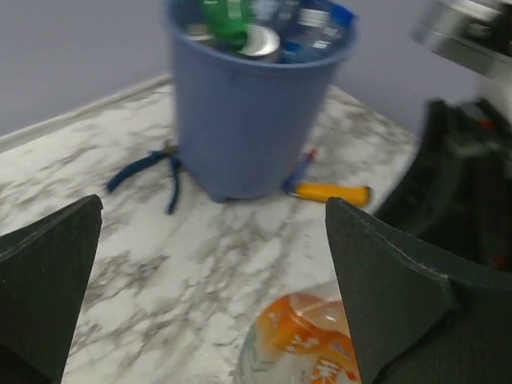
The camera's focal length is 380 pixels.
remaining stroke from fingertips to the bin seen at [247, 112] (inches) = 9.6
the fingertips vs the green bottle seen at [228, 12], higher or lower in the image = lower
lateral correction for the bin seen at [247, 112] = right
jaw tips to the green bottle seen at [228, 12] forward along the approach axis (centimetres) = 31.6
